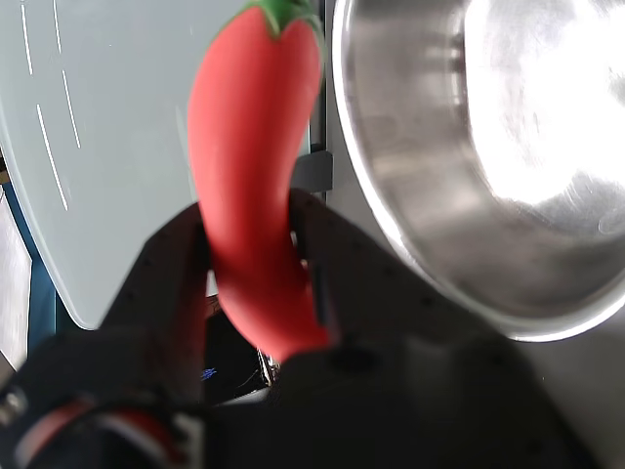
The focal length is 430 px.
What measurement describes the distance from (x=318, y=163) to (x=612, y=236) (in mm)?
376

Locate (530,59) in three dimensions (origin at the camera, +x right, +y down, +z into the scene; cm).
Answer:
(14.1, -11.0, 20.8)

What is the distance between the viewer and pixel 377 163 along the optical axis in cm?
26.1

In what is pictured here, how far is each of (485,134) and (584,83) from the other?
0.293 ft

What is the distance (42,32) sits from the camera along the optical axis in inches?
12.11

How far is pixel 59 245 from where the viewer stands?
0.436 m

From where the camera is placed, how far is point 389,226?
0.819 feet

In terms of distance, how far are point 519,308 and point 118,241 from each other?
43.7 centimetres

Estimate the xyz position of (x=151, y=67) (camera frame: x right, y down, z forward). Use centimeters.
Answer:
(-15.5, -17.5, 38.4)

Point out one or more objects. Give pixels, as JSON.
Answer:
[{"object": "chilli", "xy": [256, 177]}]

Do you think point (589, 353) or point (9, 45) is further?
point (9, 45)

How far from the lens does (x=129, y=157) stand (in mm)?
425

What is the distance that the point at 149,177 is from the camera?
0.446m

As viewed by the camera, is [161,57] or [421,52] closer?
[421,52]

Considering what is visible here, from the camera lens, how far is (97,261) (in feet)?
1.537

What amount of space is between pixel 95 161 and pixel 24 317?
4494 mm

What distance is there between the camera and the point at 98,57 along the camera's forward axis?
35.2 cm
